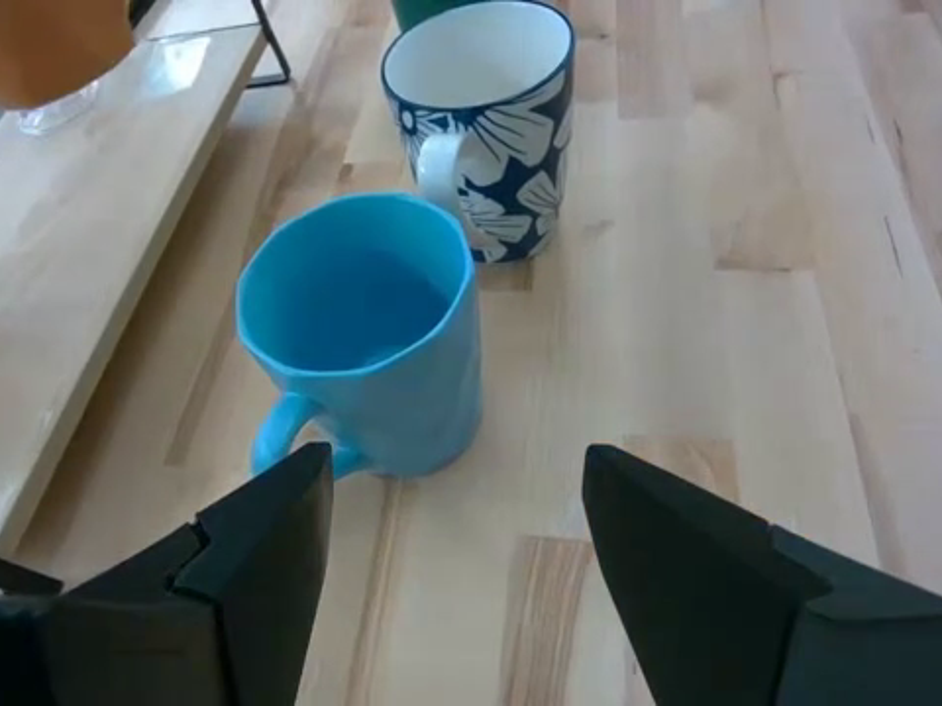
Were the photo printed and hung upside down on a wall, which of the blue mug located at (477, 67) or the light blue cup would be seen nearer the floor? the blue mug
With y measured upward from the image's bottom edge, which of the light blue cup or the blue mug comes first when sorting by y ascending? the light blue cup
